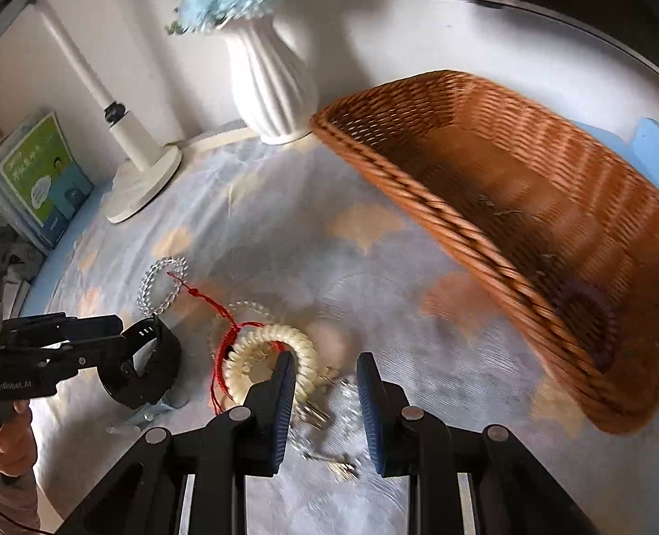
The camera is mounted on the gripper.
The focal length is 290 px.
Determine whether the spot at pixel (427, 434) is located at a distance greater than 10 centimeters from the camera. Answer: No.
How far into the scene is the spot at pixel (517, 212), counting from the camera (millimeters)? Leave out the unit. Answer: 171
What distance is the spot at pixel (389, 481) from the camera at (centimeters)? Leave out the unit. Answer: 11.2
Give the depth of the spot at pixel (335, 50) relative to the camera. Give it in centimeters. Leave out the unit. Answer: 29.1
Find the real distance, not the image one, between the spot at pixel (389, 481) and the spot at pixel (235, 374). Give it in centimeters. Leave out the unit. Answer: 10.3
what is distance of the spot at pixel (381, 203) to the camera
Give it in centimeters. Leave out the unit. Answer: 22.2
